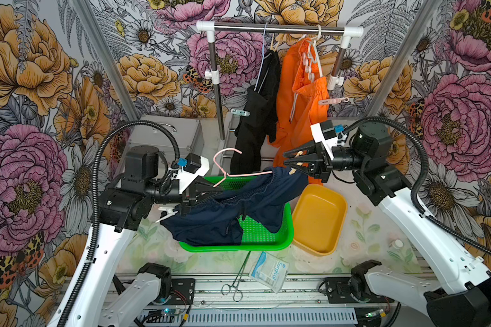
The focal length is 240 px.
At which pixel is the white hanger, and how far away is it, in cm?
(317, 57), 70.5 cm
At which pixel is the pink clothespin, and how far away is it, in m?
(322, 101), 0.674 m
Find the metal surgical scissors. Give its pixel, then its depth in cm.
(237, 296), 75.1 cm
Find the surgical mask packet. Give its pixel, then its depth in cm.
(270, 271), 78.9 cm
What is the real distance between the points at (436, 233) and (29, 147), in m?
0.950
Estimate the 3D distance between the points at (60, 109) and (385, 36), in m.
1.182
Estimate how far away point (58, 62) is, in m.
0.749
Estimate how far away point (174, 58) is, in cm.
101.8
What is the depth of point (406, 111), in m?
0.996
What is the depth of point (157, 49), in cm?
98.7
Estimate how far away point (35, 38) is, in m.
0.667
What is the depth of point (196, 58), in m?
1.018
